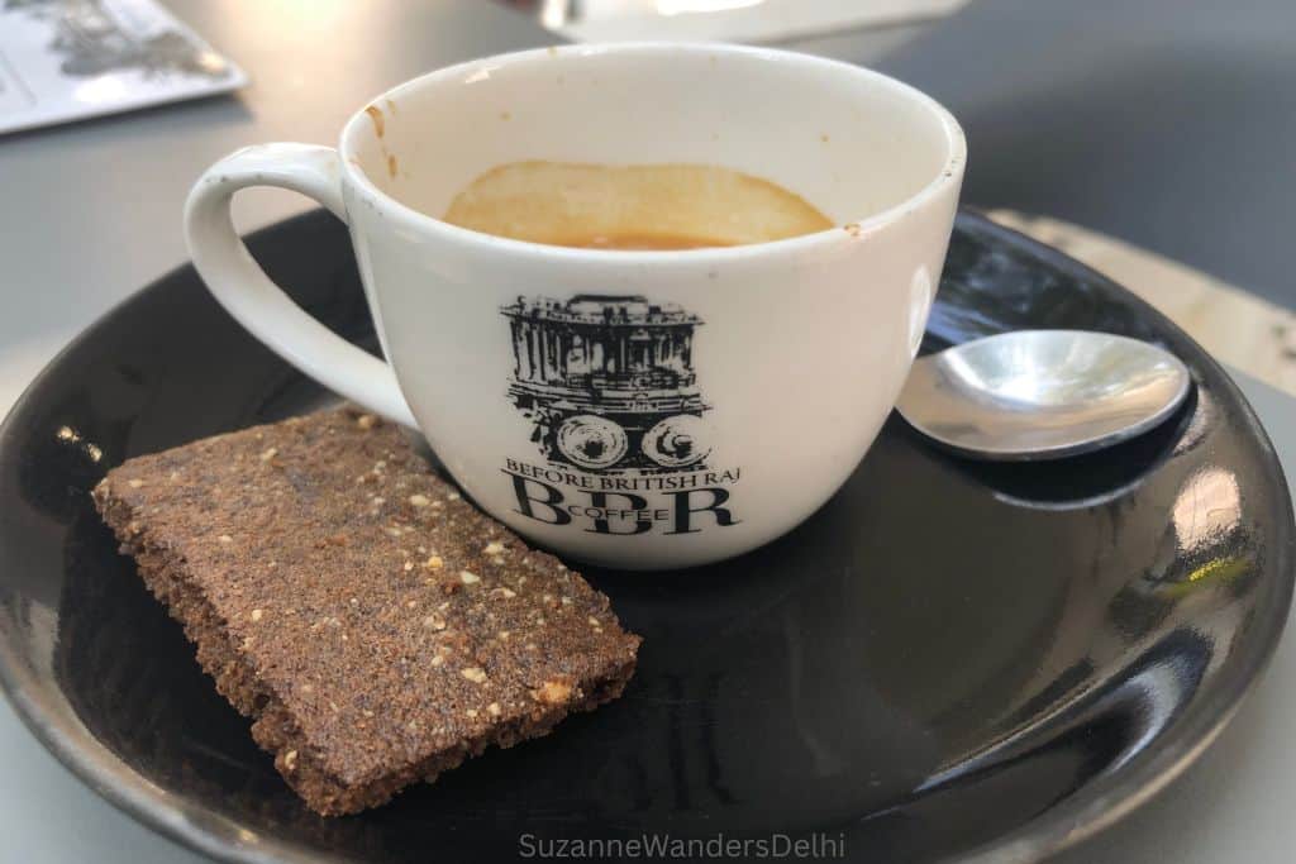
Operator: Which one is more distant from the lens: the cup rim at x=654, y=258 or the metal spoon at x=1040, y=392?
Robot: The metal spoon
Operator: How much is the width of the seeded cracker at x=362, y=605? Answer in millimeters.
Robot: Approx. 43mm
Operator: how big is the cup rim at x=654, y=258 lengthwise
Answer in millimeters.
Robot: Approx. 75mm
